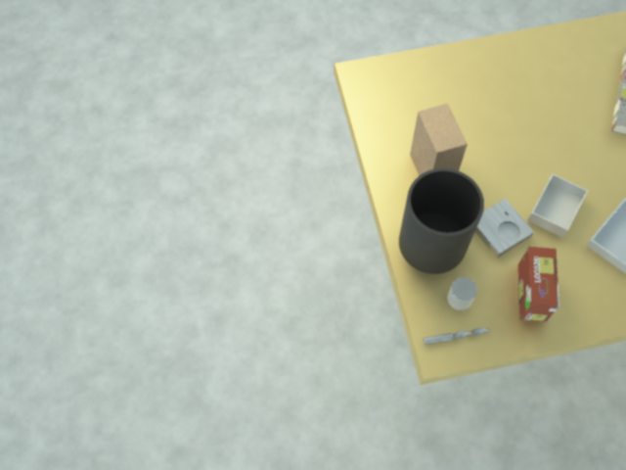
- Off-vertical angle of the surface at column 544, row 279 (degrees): 90
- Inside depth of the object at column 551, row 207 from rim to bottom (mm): 25
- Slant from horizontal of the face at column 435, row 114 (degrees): 0
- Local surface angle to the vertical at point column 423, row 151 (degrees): 0
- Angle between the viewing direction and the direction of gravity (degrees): 26
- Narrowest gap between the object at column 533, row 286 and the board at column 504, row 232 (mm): 25
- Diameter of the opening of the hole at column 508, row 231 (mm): 34
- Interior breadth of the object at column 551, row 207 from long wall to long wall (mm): 56
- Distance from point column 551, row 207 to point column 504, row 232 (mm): 94
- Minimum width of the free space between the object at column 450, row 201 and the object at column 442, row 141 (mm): 33
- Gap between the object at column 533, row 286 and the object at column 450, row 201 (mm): 79
